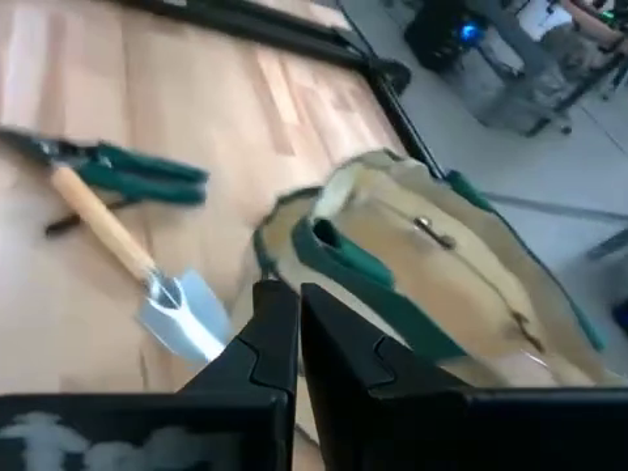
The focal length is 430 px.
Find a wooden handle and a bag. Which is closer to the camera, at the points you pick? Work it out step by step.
Wooden handle: pixel (113, 234), depth: about 27.9 cm
Bag: pixel (391, 236), depth: about 23.2 cm
Compare the depths: 23.2 < 27.9
Closer: bag
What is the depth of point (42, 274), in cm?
26.2
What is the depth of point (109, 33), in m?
0.430
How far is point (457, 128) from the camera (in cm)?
274.3
